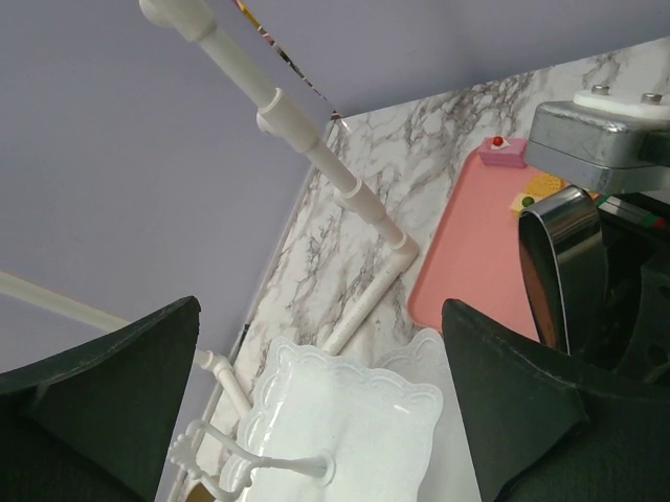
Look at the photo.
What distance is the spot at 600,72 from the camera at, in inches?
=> About 23.1 in.
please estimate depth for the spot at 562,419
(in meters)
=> About 0.071 m.
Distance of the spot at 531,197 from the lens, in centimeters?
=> About 52.1 cm.
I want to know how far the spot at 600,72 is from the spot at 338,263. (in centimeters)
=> About 49.0 cm.
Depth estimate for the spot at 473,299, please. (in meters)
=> About 0.537 m.
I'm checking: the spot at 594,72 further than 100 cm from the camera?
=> No.
